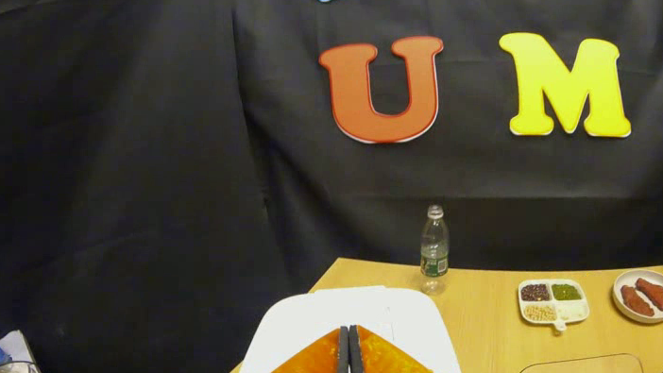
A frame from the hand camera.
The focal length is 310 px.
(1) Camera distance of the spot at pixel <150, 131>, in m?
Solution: Around 0.62 m.
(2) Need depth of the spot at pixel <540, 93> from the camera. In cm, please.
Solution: Around 53 cm.
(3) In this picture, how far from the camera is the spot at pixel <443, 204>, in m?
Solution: Around 0.67 m.
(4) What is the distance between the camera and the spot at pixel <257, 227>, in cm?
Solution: Around 87 cm.
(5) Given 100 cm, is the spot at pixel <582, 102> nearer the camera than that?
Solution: Yes.
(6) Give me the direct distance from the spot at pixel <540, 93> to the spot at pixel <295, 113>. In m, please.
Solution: Around 0.62 m.
